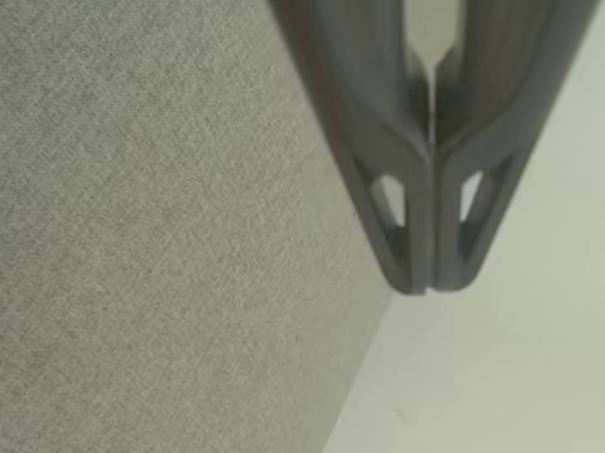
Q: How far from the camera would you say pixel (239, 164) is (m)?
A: About 0.298 metres
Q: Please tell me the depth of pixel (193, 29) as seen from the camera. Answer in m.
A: About 0.256 metres
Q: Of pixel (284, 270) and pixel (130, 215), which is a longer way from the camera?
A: Pixel (284, 270)
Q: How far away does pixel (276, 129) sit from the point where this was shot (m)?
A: About 0.315 metres
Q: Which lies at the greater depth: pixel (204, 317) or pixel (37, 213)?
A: Pixel (204, 317)
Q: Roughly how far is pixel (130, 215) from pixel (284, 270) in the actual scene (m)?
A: About 0.115 metres
